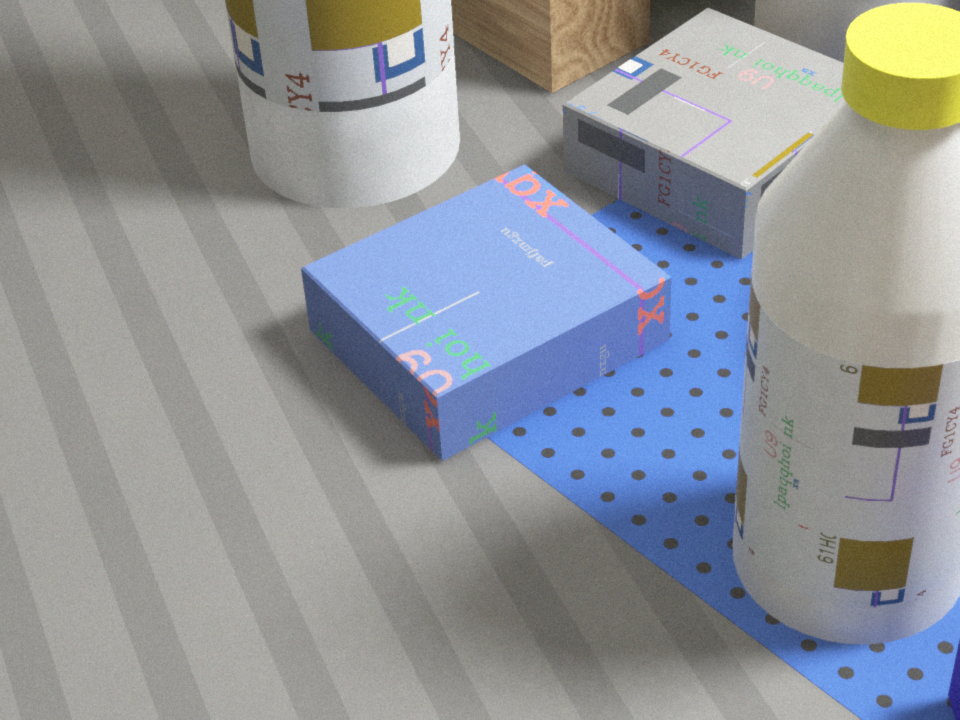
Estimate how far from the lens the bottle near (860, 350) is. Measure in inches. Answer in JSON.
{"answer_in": 15.8}
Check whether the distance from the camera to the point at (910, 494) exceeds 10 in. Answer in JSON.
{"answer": true}
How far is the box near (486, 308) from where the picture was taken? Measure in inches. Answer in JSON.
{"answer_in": 21.1}
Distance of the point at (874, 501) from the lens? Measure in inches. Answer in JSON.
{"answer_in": 17.0}
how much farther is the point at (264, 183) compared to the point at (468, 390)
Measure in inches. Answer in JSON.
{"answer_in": 4.7}
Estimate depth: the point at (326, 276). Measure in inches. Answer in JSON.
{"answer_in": 21.6}
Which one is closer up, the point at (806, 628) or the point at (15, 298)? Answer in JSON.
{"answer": "point at (806, 628)"}
